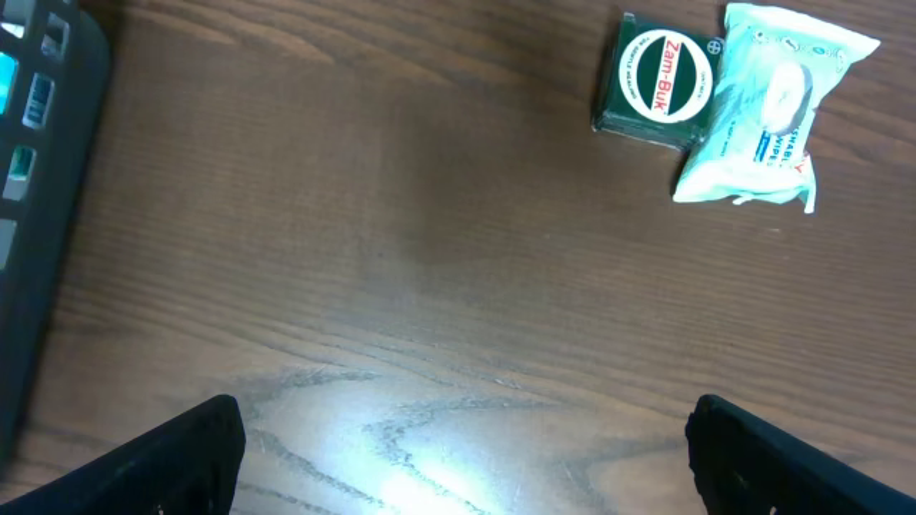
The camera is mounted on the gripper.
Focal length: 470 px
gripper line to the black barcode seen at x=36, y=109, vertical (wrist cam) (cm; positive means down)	-4
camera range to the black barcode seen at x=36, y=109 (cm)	23
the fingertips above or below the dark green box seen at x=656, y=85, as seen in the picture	below
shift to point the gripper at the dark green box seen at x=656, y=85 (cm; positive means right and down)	[11, -4]
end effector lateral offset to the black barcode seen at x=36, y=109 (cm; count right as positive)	-21
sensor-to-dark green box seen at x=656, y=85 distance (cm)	27
